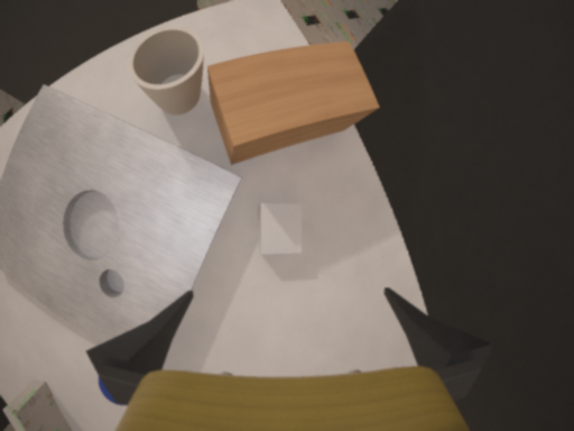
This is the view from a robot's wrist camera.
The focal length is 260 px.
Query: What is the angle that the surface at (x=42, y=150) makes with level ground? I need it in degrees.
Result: 0 degrees
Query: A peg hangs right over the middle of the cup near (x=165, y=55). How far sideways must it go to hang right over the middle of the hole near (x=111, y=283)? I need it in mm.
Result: 163 mm
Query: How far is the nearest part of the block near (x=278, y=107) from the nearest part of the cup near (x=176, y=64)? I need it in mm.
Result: 4 mm
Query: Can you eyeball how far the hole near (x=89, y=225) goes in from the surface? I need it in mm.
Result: 11 mm
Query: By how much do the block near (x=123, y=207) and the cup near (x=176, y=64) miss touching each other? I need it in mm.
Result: 22 mm
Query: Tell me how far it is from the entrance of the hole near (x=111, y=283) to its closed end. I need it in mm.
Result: 16 mm
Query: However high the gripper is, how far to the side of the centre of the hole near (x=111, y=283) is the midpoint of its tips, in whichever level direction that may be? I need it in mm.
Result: 125 mm
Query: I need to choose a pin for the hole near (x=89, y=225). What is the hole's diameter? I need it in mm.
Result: 54 mm
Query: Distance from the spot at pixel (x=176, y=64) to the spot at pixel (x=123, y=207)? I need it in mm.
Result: 121 mm
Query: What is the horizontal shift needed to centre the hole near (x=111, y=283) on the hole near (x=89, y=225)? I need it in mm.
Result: 48 mm
